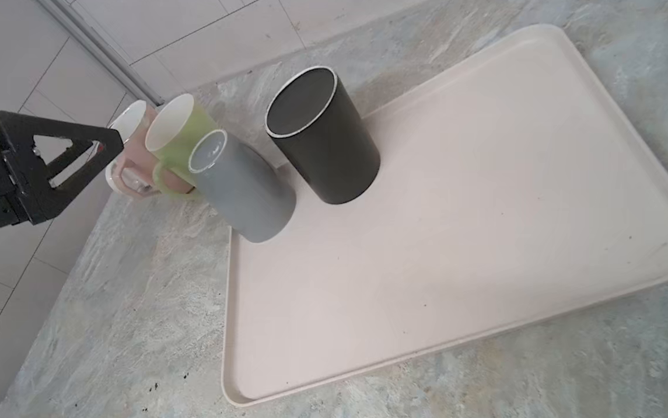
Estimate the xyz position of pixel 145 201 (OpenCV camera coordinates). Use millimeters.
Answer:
(-320, -8, 669)

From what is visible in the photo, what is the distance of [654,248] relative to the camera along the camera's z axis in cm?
25.8

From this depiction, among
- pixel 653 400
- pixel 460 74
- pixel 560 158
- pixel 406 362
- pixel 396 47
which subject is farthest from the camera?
pixel 396 47

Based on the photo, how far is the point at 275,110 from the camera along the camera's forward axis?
1.309 feet

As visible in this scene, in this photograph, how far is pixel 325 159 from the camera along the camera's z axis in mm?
381

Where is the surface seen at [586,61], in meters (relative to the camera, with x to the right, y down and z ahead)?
(0.218, -0.115, 0.373)

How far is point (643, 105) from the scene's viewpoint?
1.061 feet

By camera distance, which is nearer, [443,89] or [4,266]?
[443,89]

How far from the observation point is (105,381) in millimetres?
469

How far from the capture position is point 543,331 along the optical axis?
26.3 cm

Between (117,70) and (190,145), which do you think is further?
(117,70)

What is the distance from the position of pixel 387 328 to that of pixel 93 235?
624 mm

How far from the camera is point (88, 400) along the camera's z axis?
465mm

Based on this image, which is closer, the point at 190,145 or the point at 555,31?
the point at 555,31

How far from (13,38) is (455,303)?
836mm

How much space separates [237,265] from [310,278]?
10.9cm

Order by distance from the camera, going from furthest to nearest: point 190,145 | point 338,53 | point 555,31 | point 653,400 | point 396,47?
point 338,53, point 396,47, point 190,145, point 555,31, point 653,400

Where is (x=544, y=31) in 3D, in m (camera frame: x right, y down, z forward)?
(0.196, -0.149, 0.405)

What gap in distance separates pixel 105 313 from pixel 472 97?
54.8cm

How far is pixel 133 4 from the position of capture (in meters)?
0.731

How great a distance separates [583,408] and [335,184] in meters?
0.271

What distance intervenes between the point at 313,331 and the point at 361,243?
9.2 centimetres

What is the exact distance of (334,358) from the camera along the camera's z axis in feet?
1.071
